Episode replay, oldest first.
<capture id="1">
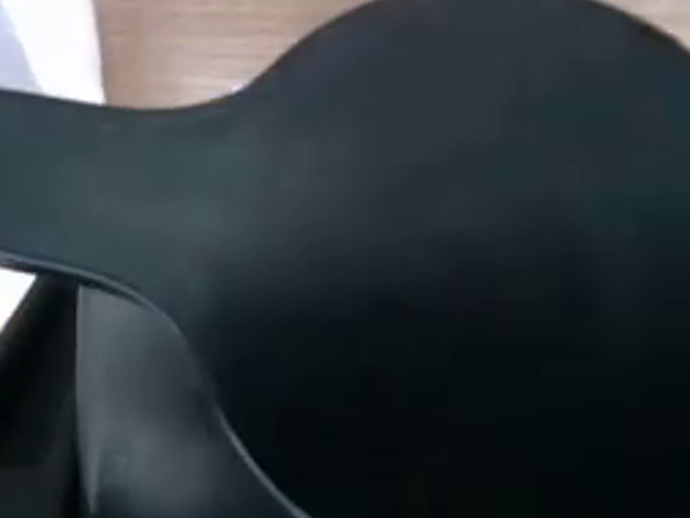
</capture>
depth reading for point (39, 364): 9.5 centimeters
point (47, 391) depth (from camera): 9.3 centimeters
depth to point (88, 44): 42.1 centimeters
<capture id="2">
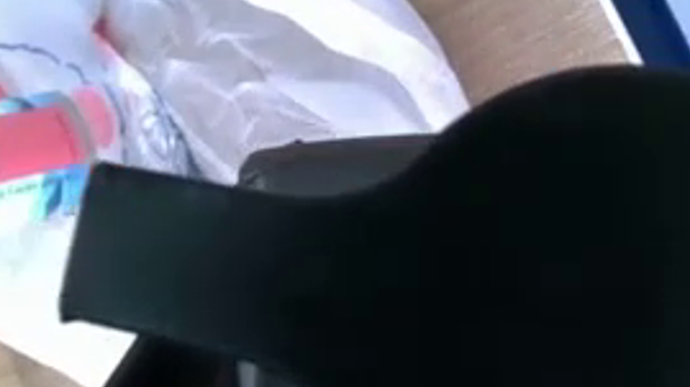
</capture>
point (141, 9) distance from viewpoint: 42.7 centimeters
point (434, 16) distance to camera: 32.7 centimeters
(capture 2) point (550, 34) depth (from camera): 29.5 centimeters
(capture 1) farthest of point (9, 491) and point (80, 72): point (80, 72)
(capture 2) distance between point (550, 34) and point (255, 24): 13.4 centimeters
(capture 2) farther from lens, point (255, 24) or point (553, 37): point (255, 24)
